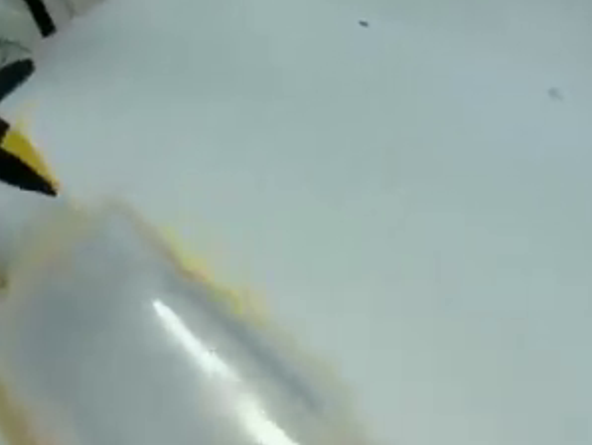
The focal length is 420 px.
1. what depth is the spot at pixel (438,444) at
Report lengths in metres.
0.176 m.
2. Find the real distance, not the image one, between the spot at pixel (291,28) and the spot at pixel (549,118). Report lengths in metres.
0.279 m.
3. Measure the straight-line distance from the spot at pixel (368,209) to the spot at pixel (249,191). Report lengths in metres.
0.081 m.
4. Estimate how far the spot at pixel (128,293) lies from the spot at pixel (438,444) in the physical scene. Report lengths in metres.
0.202 m.
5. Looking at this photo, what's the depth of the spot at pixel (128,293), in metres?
0.250 m.
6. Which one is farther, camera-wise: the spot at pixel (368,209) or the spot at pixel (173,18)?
The spot at pixel (173,18).
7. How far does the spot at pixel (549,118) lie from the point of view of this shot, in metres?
0.314 m.
